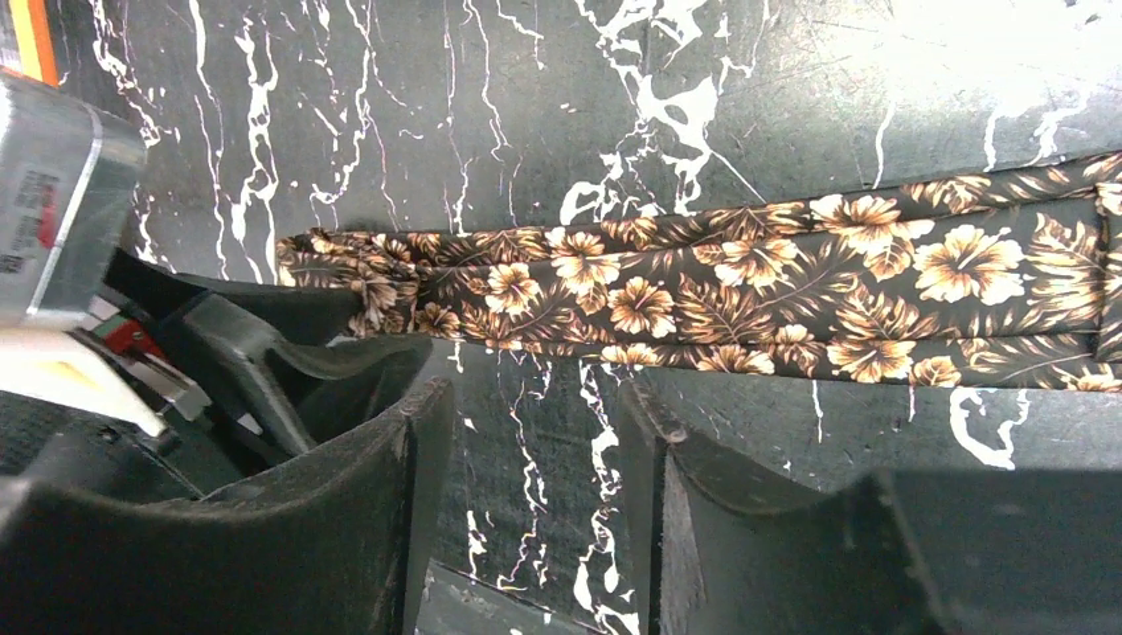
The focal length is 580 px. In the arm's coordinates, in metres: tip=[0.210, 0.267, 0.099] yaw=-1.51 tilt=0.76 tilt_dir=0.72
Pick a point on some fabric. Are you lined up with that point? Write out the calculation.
Fabric: at (937, 283)
Going straight down, the gripper lands at: (638, 320)
Offset right in the picture ≈ 0.091 m
Offset up in the picture ≈ 0.023 m
Picture right, in the arm's axes = (cos(yaw), sin(yaw)) = (cos(-1.51), sin(-1.51)) = (0.061, -0.998)
Picture up, in the arm's axes = (-sin(yaw), cos(yaw)) = (0.998, 0.061)
Move = offset right × picture right + offset up × picture up = 0.091 × (0.061, -0.998) + 0.023 × (0.998, 0.061) = (0.029, -0.089) m
Goal = tip + move = (0.210, 0.267) + (0.029, -0.089) = (0.239, 0.178) m
Distance to move = √(0.029² + (-0.089)²) = 0.094 m
Lined up (within 0.02 m)? 0.094 ≥ 0.02, so no
